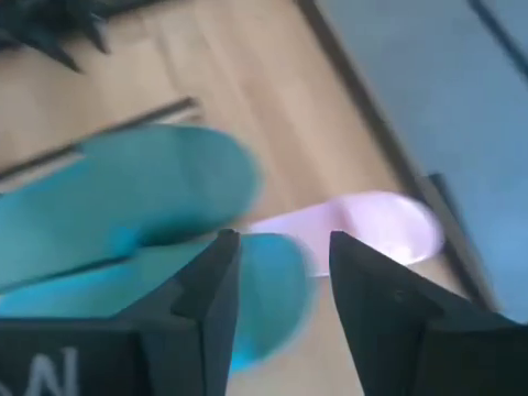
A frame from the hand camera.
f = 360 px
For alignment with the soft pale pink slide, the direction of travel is right.
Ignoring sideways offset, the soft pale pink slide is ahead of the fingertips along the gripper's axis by 32.4 centimetres.
